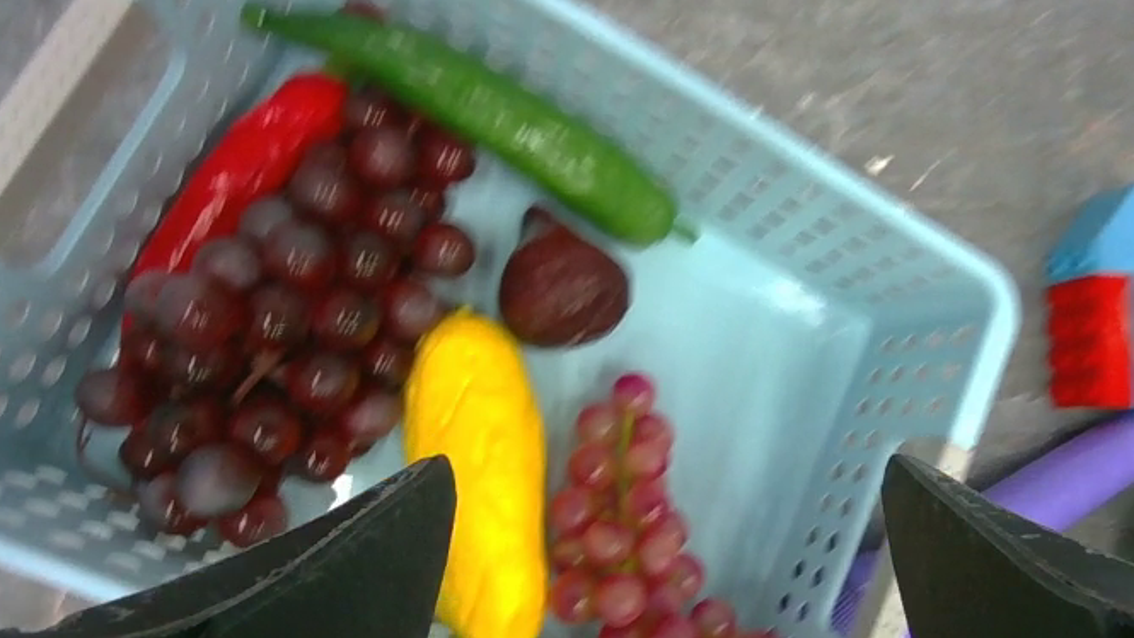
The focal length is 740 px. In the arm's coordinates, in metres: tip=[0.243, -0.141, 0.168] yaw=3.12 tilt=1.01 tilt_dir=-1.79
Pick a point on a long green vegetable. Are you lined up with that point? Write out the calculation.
Long green vegetable: pixel (423, 70)
Going straight down, the gripper lands at: (568, 467)
Gap right in the picture ≈ -0.054 m
Gap up in the picture ≈ 0.129 m
Picture right, in the arm's axes = (cos(yaw), sin(yaw)) = (cos(3.12), sin(3.12)) = (-1.000, 0.022)
Picture up, in the arm's axes = (-sin(yaw), cos(yaw)) = (-0.022, -1.000)
Move = gap right * picture right + gap up * picture up = -0.054 * (-1.000, 0.022) + 0.129 * (-0.022, -1.000) = (0.051, -0.130) m
New position = tip + move = (0.243, -0.141) + (0.051, -0.130) = (0.294, -0.271) m
Length of the move = sqrt(0.051^2 + (-0.130)^2) = 0.140 m
Lined up (within 0.02 m)? 0.140 >= 0.02, so no
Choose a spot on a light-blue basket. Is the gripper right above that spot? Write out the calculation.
Light-blue basket: pixel (819, 326)
Going straight down, the gripper lands at: (568, 467)
Gap right in the picture ≈ 0.116 m
Gap up in the picture ≈ 0.061 m
Picture right, in the arm's axes = (cos(yaw), sin(yaw)) = (cos(3.12), sin(3.12)) = (-1.000, 0.022)
Picture up, in the arm's axes = (-sin(yaw), cos(yaw)) = (-0.022, -1.000)
Move = gap right * picture right + gap up * picture up = 0.116 * (-1.000, 0.022) + 0.061 * (-0.022, -1.000) = (-0.117, -0.058) m
New position = tip + move = (0.243, -0.141) + (-0.117, -0.058) = (0.126, -0.199) m
Length of the move = sqrt((-0.117)^2 + (-0.058)^2) = 0.131 m
Lined up (within 0.02 m)? 0.131 >= 0.02, so no
